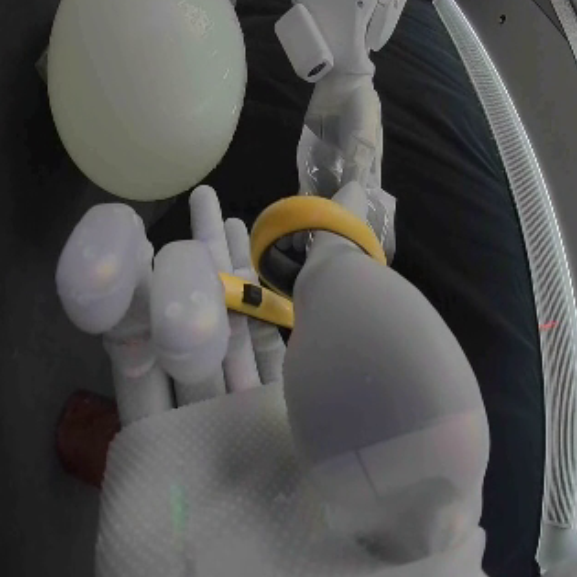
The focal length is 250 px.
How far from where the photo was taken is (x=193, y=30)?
0.106 m

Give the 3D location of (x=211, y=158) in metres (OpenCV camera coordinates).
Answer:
(-0.063, -0.083, 0.184)

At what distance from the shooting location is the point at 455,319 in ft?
2.720

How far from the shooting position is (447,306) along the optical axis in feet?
2.738

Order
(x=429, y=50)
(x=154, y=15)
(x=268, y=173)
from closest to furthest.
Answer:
(x=154, y=15) → (x=268, y=173) → (x=429, y=50)

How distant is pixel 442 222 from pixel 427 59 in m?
1.072

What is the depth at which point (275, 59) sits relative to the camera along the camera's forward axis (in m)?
0.924

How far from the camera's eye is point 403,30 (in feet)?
4.059

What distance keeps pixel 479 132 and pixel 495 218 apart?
509 mm

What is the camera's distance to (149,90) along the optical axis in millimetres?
112

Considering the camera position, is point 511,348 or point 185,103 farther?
point 511,348

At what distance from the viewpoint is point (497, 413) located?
783 mm

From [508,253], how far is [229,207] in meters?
1.321

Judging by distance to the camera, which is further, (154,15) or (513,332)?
(513,332)

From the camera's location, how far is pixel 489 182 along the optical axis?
1025 millimetres

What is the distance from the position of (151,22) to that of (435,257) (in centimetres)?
101.1

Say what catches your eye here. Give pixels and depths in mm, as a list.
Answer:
- balloon (147, 66): 103 mm

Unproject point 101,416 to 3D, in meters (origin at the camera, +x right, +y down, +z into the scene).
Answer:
(-0.191, 0.107, 0.202)
